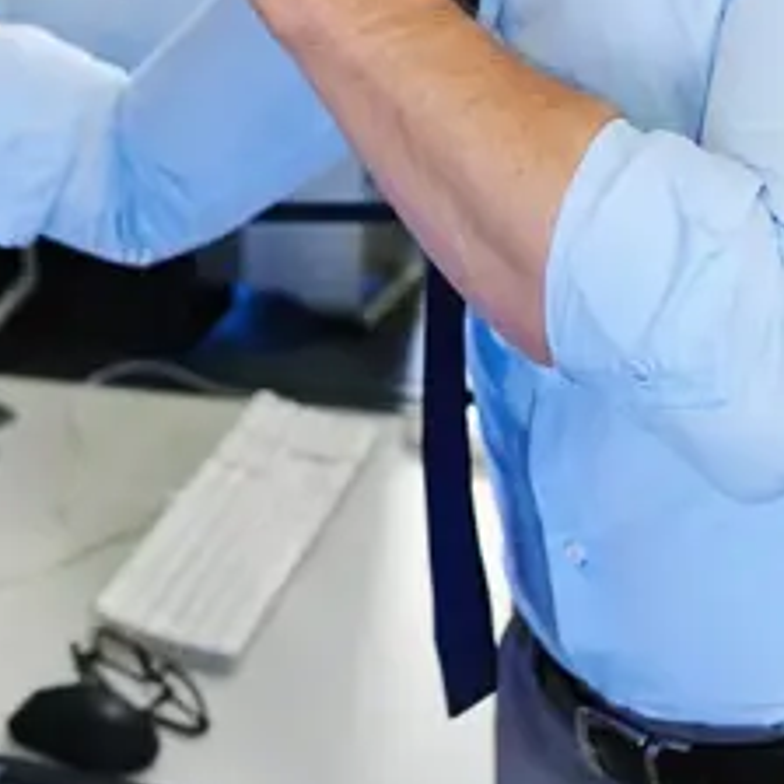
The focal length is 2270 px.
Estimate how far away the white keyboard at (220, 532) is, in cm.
179.4
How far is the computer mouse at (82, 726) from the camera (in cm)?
151.3
